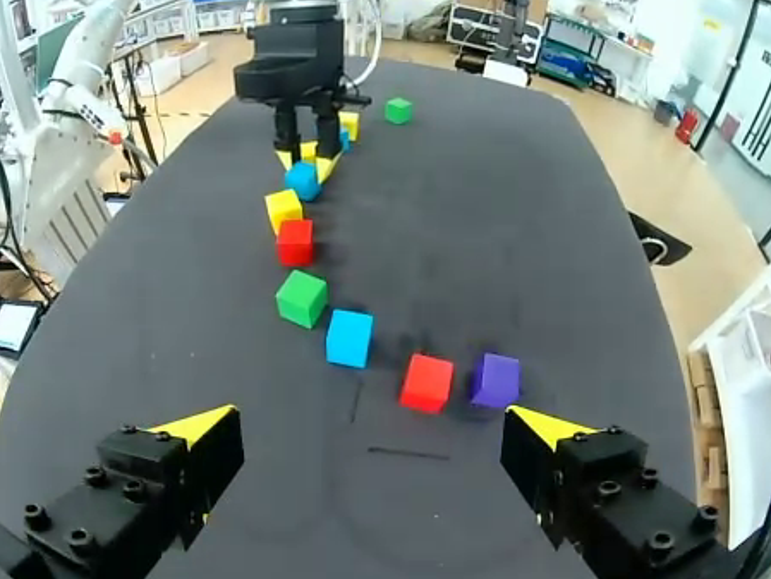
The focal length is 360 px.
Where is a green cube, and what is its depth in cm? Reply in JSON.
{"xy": [303, 296], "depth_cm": 27.3}
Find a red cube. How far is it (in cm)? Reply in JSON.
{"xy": [430, 378], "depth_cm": 24.0}
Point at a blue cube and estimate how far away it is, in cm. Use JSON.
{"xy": [349, 330], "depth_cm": 25.7}
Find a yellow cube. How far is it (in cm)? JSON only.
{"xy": [284, 207], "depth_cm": 33.5}
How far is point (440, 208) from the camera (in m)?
0.394
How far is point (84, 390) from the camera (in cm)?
22.5
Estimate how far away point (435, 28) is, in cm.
306.5
